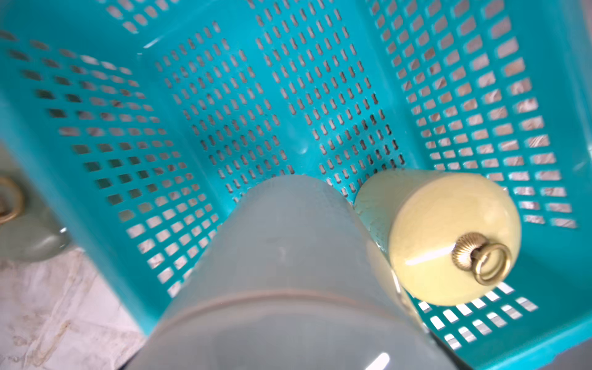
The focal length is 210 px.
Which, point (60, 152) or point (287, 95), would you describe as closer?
point (60, 152)

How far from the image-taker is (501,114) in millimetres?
145

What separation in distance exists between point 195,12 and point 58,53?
103mm

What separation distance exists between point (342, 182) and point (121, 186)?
0.172 m

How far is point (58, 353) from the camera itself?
0.237 meters

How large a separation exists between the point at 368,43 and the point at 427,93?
0.066 m

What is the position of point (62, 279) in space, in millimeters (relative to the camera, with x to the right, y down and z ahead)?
(-249, 88, 223)

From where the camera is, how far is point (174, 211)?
0.160 m

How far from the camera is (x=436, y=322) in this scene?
156 millimetres

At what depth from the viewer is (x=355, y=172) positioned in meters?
0.204

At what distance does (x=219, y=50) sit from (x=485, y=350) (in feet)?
0.955

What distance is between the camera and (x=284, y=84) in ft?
0.626

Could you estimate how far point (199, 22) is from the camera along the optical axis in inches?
7.08

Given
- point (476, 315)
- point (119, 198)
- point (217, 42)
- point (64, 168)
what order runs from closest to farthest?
1. point (64, 168)
2. point (119, 198)
3. point (476, 315)
4. point (217, 42)

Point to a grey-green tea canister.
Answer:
(288, 272)

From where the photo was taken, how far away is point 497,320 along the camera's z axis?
14.0cm

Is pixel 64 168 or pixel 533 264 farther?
pixel 533 264

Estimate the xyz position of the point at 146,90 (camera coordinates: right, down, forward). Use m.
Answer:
(-0.126, -0.082, 0.179)

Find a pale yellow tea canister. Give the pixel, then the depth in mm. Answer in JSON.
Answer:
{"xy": [449, 236], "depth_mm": 117}
